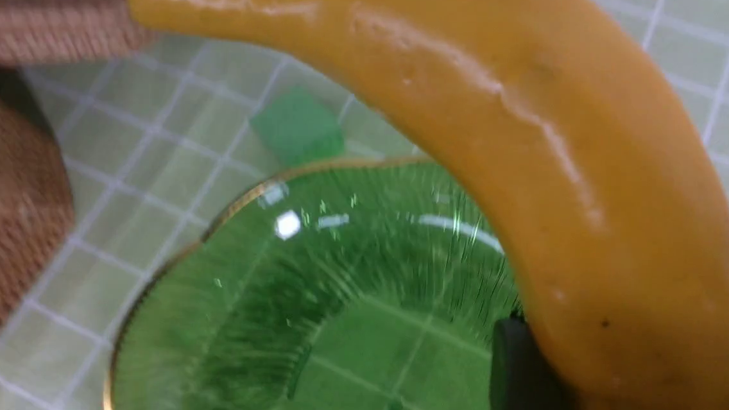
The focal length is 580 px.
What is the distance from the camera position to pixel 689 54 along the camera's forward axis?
343mm

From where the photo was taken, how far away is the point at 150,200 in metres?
0.32

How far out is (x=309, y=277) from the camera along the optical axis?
0.955ft

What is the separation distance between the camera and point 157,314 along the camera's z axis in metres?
0.27

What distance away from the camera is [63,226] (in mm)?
317

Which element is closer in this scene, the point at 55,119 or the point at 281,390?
the point at 281,390

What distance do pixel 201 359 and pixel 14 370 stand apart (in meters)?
0.10

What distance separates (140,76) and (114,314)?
144mm

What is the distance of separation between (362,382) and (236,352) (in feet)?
0.21

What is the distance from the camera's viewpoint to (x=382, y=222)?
0.28 m

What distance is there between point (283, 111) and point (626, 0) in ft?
0.72

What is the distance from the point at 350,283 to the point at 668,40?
9.39 inches

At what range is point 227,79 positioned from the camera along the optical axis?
13.76 inches

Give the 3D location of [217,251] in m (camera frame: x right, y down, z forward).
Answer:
(-0.070, 0.022, 0.277)

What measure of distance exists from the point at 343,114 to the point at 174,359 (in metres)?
0.16

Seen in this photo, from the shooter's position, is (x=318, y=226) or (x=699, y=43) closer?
(x=318, y=226)

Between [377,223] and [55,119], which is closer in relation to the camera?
[377,223]

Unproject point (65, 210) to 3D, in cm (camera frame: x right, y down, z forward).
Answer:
(-16.1, 0.3, 31.9)

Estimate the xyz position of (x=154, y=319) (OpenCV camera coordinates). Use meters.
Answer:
(-0.095, 0.052, 0.267)

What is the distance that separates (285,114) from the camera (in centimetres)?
32.8

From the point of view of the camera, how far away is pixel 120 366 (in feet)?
0.85
